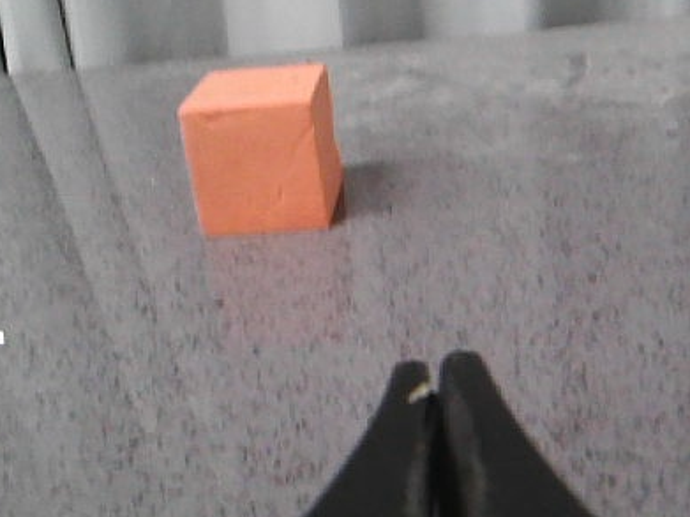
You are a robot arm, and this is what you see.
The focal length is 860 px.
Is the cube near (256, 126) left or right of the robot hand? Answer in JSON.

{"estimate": "left"}

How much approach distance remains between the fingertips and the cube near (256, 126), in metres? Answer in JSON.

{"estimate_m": 0.258}

